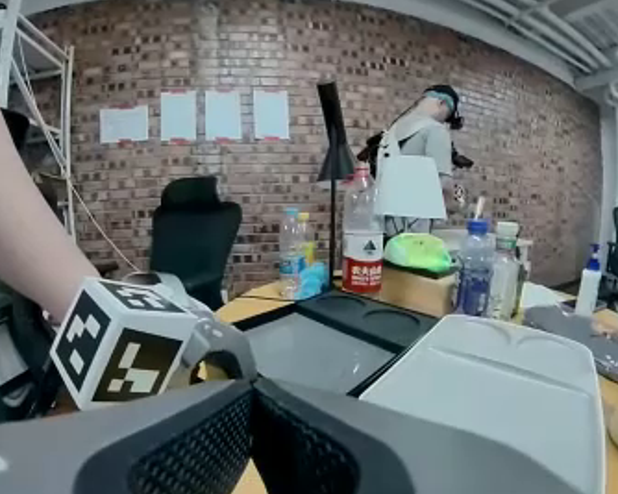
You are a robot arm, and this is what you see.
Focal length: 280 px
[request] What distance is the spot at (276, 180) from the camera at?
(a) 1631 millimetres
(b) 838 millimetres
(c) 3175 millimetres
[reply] a
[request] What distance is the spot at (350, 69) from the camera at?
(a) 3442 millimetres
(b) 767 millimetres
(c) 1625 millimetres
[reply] c
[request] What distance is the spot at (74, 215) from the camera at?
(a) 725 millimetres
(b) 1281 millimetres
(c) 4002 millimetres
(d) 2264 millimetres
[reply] b
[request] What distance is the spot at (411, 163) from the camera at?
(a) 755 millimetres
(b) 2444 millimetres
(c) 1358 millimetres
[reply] a
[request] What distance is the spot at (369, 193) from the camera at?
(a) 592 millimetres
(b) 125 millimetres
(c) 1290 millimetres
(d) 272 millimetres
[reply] a
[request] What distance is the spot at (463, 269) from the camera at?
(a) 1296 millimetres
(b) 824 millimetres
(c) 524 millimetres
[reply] c
